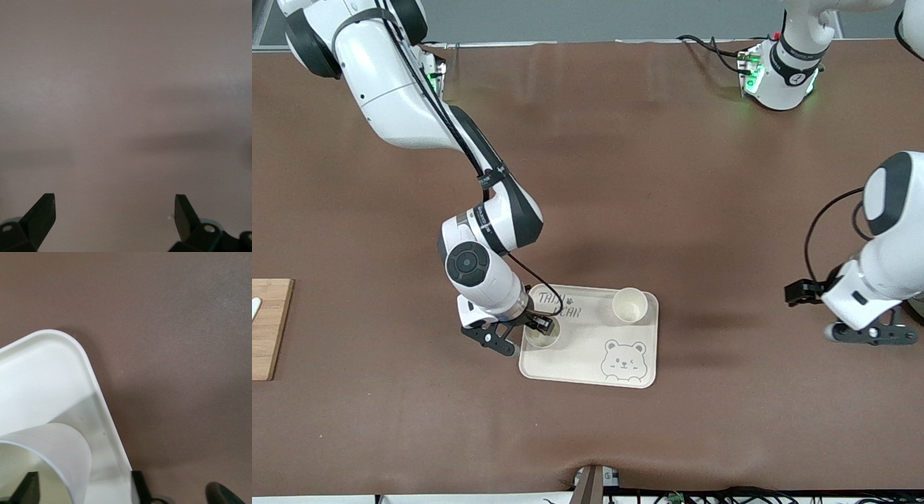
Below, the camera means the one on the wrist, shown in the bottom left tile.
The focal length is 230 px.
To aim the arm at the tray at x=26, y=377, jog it 0.050 m left and 0.071 m up.
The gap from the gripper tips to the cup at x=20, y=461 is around 0.057 m.
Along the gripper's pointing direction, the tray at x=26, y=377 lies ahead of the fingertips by 0.040 m.
